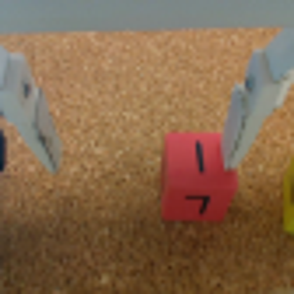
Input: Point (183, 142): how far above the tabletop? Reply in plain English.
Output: Its height is 4.2 cm.
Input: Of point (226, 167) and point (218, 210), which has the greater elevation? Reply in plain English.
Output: Point (226, 167) is higher.
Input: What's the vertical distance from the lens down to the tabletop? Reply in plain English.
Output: The camera is at 18.5 cm.
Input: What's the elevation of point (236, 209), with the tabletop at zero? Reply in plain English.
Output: Its height is 0.0 cm.
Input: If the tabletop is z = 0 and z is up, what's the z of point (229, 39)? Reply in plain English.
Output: Its height is 0.0 cm.
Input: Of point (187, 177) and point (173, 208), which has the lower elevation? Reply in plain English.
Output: It's point (173, 208).
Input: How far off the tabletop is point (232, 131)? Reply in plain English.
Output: It's 5.2 cm up.
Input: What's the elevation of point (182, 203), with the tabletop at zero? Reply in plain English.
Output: Its height is 2.2 cm.
